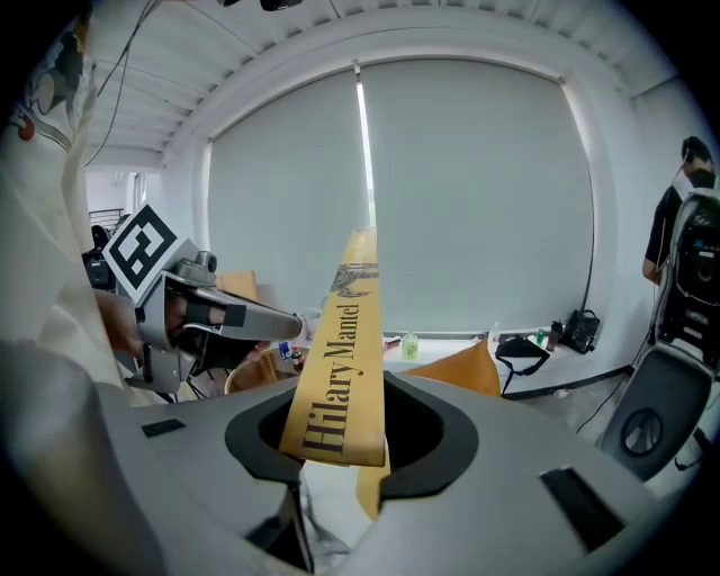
Point (221,282) is less than 2 m from camera, true?
Options: No | Yes
Answer: Yes
Which is at less depth: point (312,276) or point (417,244)?
Options: point (417,244) | point (312,276)
Answer: point (417,244)
What is the distance between the camera and point (212,213)?
Options: 1.51 m | 2.92 m
Answer: 1.51 m
Which one is closer up, point (227,192) or point (447,327)?
Options: point (447,327) | point (227,192)
Answer: point (447,327)
So how far away from us is point (230,305) in this picture?
Options: 0.24 m | 0.11 m
Answer: 0.11 m
Give me the direct distance from point (417,244) to point (447,327).
Options: 0.61 m | 0.89 m
Answer: 0.61 m
